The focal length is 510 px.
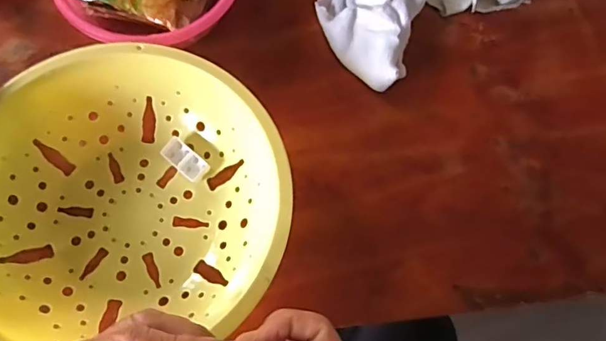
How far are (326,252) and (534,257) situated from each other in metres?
0.170

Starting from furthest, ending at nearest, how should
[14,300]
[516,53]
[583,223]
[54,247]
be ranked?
[516,53]
[583,223]
[54,247]
[14,300]

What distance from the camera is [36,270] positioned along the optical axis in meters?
0.385

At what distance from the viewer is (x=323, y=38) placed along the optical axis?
49.3 cm

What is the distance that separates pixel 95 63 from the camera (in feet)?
1.349

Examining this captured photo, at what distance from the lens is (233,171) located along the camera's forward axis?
1.381 feet

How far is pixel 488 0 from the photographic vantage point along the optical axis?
20.03 inches

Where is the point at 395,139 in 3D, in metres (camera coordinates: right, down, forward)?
(0.081, -0.027, 0.456)

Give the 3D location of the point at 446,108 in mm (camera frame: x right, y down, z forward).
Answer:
(129, -57, 473)

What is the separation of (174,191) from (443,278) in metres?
0.233

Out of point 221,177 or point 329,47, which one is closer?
point 221,177

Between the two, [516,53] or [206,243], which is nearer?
[206,243]

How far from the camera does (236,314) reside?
336mm

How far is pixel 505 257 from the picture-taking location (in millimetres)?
428

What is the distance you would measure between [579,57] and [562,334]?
0.541m

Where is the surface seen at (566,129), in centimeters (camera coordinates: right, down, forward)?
(23.7, -3.7, 47.5)

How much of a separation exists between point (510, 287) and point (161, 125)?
321mm

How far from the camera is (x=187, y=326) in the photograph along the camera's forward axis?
0.880 feet

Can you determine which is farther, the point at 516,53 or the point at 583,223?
the point at 516,53

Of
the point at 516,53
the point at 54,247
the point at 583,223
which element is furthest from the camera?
the point at 516,53

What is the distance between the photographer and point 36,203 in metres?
0.405

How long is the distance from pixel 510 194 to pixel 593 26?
0.210 meters

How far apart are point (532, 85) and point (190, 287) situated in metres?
0.362
